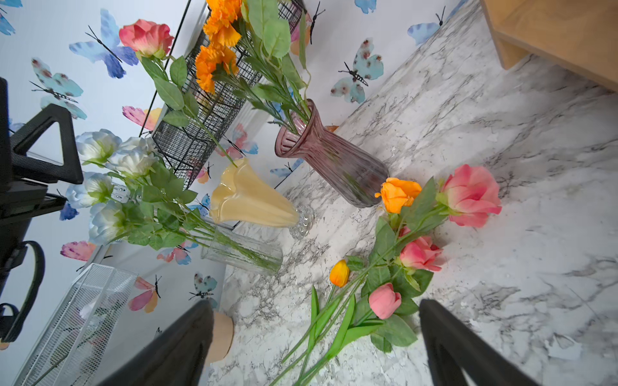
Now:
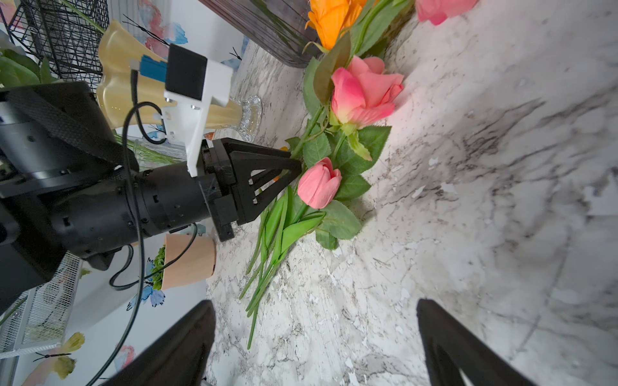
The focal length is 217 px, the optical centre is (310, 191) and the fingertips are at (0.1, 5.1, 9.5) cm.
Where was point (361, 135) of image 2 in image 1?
[413, 273]
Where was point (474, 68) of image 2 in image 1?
[483, 258]
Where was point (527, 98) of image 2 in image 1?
[511, 284]
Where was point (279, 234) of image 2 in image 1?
[340, 332]
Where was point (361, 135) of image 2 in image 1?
[413, 272]
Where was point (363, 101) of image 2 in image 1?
[422, 260]
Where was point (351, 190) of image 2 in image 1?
[405, 309]
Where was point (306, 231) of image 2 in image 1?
[365, 334]
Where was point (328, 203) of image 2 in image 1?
[390, 316]
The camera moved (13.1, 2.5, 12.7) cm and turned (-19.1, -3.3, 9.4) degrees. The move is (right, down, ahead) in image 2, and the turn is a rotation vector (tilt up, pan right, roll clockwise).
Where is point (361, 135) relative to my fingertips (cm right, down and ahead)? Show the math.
Match in image 1: (413, 273)
Lens distortion: small
Without the rotation = (413, 273) rotated by (19.1, 3.3, -9.4) degrees = (429, 180)
Shift in x = 429 - 361 = 68 px
Pixels from centre = 429 - 310 = 119 px
Depth = (focal length * move right - pixels from centre * move ahead) / shift = (217 * 13.1 - 119 * 12.7) / 68 = (2842.7 - 1511.3) / 68 = 1331.4 / 68 = 19.6 cm
Right of the camera ≈ 4.6 cm
Down from the camera ≈ -4.7 cm
Offset = (right, down, depth) - fingertips = (4.6, -4.7, 19.6) - (0.1, 5.1, 9.5) = (4.5, -9.8, 10.1) cm
Between the fingers? no
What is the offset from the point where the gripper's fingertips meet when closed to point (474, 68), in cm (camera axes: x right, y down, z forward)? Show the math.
Match in image 1: (483, 258)
Lens distortion: small, but non-square pixels can throw off triangulation
Depth by eye ≈ 13.9 cm
Right of the camera ≈ 10.6 cm
Down from the camera ≈ -7.4 cm
Offset = (right, down, depth) - fingertips = (10.6, -7.4, 13.9) - (0.1, 5.1, 9.5) = (10.5, -12.5, 4.4) cm
Between the fingers? no
